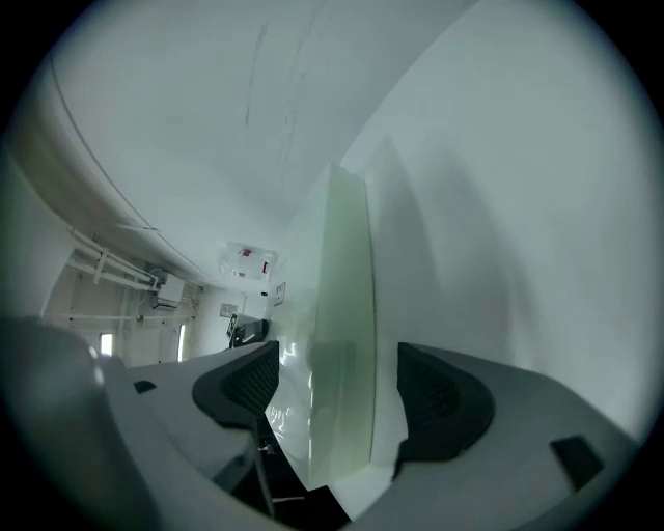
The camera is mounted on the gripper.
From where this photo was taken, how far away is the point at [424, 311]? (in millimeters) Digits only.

94

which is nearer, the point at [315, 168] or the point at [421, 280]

point at [421, 280]

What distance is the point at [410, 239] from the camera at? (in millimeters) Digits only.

120

